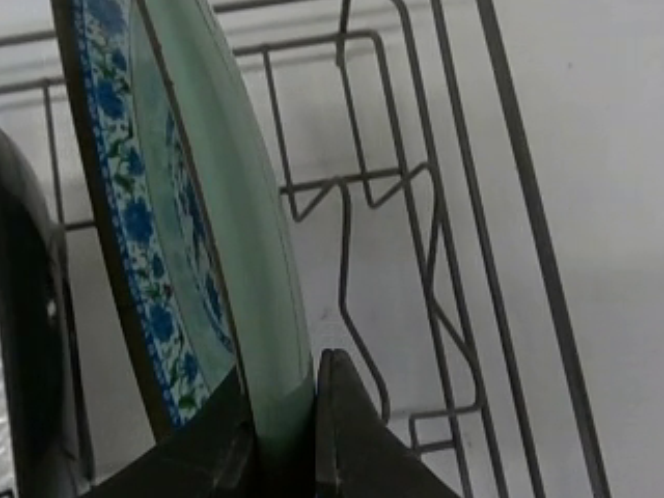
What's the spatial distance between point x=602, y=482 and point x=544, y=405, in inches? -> 4.3
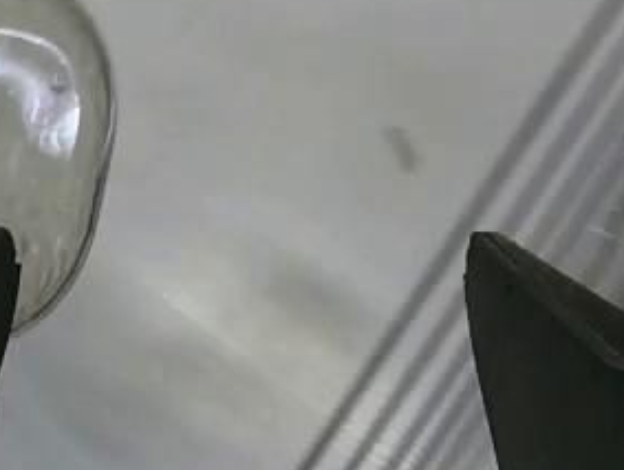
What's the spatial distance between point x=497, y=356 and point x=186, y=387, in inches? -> 14.0
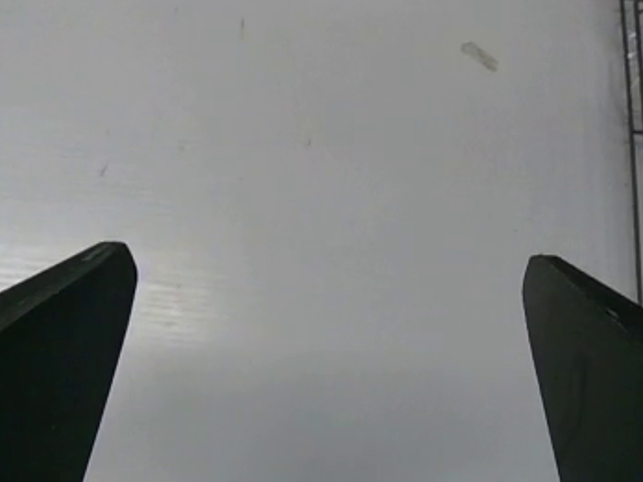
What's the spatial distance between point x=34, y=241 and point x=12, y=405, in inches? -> 14.5
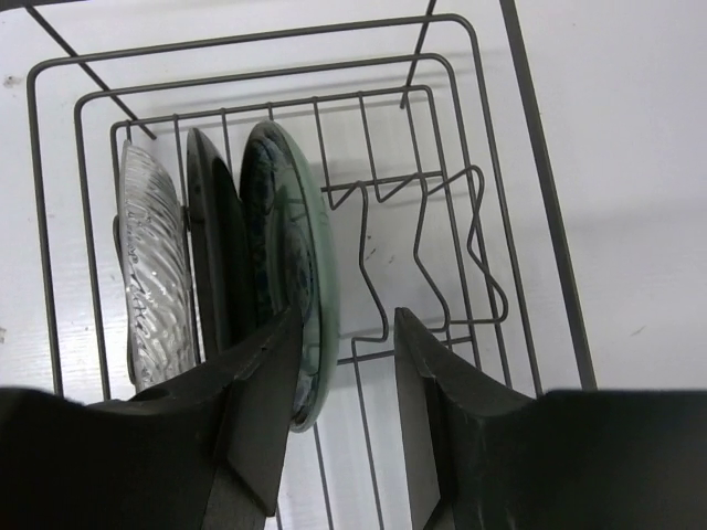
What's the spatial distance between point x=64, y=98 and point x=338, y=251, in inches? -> 8.5
